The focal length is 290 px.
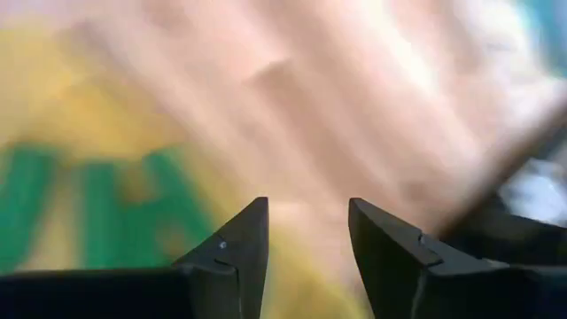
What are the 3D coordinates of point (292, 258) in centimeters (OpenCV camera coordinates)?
(0.3, 7.8, 23.0)

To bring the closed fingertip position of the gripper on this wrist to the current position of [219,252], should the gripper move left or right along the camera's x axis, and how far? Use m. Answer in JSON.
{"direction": "left", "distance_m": 0.026}

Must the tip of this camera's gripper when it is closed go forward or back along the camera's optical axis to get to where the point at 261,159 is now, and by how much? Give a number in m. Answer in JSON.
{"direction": "forward", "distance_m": 0.115}

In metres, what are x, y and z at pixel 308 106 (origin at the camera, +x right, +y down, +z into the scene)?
(0.015, -0.042, 0.229)

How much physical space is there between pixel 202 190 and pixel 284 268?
8.9 cm

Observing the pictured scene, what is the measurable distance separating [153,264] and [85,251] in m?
0.047

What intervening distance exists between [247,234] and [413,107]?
0.214 m

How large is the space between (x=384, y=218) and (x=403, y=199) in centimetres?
17.2

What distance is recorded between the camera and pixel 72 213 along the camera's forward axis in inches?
7.92

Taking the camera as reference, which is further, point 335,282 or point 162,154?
point 335,282

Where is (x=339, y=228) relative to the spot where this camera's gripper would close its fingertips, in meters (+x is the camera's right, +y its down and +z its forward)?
(0.030, 0.037, 0.126)

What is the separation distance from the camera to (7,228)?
0.632 feet

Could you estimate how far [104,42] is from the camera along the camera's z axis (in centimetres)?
20.4

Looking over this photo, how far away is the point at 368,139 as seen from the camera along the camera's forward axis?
23.8cm

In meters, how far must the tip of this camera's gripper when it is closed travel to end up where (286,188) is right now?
0.119

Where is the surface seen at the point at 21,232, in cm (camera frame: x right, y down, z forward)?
(-18.2, 5.0, 19.5)

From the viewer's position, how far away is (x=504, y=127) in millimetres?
259

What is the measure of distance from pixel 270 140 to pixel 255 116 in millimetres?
22

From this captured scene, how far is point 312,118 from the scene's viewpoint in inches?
9.06

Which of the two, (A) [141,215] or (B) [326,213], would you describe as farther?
(B) [326,213]

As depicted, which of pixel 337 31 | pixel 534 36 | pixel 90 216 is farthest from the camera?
pixel 534 36

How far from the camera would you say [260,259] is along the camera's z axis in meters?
0.083

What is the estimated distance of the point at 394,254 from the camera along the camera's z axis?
72 mm

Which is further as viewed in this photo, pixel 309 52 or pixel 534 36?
pixel 534 36

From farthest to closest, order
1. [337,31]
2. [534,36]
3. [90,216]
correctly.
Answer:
[534,36] → [337,31] → [90,216]

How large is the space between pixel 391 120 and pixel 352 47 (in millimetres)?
68

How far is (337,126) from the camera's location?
0.766ft
